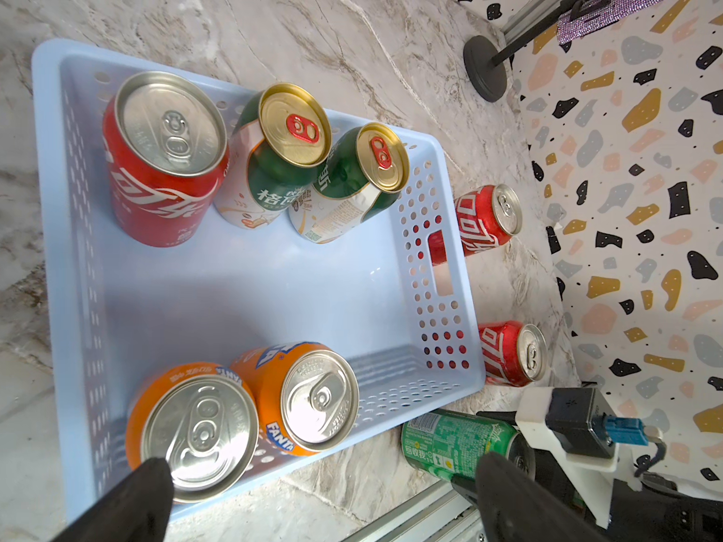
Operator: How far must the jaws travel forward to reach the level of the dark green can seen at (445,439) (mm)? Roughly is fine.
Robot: about 147 mm
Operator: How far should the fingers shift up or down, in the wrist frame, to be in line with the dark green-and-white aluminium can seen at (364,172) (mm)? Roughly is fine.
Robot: 58 mm up
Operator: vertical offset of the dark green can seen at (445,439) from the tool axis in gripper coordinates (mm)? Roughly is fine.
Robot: 165 mm down
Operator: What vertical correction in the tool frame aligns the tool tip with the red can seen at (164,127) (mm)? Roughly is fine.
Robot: 86 mm up
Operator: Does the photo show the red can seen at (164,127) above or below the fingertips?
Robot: above
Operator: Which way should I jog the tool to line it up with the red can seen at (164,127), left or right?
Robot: left
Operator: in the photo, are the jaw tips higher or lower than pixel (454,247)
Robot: lower
